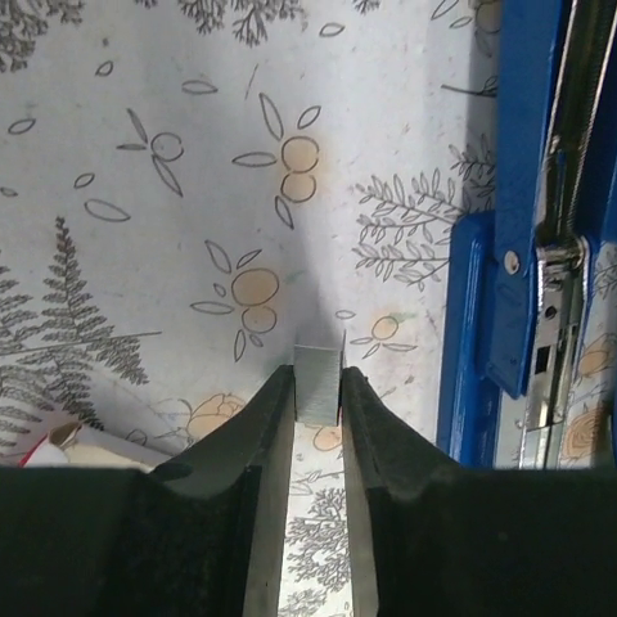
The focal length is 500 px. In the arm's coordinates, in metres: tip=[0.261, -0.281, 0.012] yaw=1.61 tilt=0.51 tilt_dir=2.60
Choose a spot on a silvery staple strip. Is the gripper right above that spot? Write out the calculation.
Silvery staple strip: pixel (318, 365)
Going straight down, the gripper lands at: (315, 377)
Error right in the picture: about -0.001 m
Error up in the picture: about 0.007 m
Picture right, in the arm's axes = (cos(yaw), sin(yaw)) = (cos(1.61), sin(1.61)) = (-0.039, 0.999)
Picture up, in the arm's axes = (-sin(yaw), cos(yaw)) = (-0.999, -0.039)
Move = error right * picture right + error up * picture up = -0.001 * (-0.039, 0.999) + 0.007 * (-0.999, -0.039) = (-0.007, -0.001) m
New position = tip + move = (0.261, -0.281) + (-0.007, -0.001) = (0.254, -0.282) m
Length of the move = sqrt((-0.007)^2 + (-0.001)^2) = 0.007 m
Lined up (within 0.02 m)? 0.007 < 0.02, so yes
